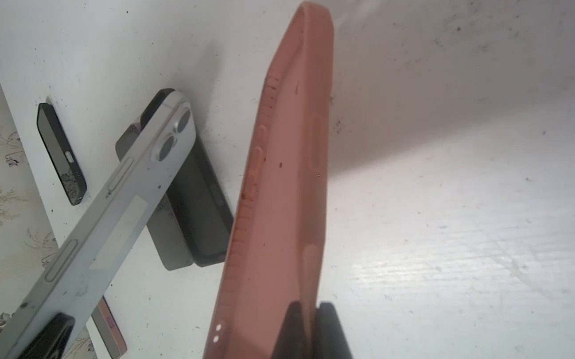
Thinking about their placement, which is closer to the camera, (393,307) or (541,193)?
(541,193)

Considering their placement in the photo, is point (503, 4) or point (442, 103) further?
point (442, 103)

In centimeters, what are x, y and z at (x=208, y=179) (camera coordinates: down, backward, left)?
(-0.2, -26.1, 6.6)

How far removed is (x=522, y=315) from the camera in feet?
0.456

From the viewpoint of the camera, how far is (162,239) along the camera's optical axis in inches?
13.43

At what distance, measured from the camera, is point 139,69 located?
29.6 centimetres

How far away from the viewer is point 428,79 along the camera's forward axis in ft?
0.440

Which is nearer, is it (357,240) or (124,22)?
(357,240)

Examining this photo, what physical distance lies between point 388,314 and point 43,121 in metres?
0.568

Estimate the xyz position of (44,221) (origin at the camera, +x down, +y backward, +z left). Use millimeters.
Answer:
(84, -729, 549)

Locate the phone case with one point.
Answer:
(281,183)

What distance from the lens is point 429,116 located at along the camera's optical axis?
0.455ft

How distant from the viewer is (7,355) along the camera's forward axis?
0.132m

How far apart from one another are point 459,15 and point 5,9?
0.723 m

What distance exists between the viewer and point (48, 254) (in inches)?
28.56

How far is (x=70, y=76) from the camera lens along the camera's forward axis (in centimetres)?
41.3

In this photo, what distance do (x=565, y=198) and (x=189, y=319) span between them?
1.207 ft

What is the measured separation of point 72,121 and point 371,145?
18.16 inches
